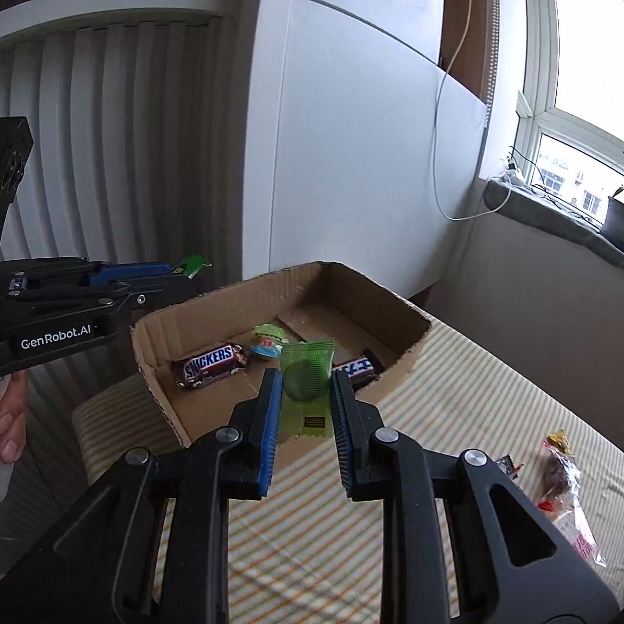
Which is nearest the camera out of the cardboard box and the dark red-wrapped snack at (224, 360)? The dark red-wrapped snack, I think.
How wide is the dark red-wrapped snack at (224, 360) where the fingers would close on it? I'd say 2.9cm.
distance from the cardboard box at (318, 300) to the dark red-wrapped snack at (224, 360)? I'd say 16.7cm.
